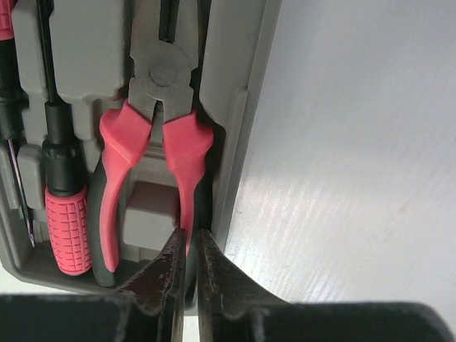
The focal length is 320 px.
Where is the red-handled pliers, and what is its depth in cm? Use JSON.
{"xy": [164, 63], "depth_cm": 11.1}
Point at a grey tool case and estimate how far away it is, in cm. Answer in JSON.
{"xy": [90, 29], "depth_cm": 10.9}
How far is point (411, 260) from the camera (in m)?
0.168
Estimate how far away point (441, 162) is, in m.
0.137
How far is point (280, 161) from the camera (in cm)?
14.7
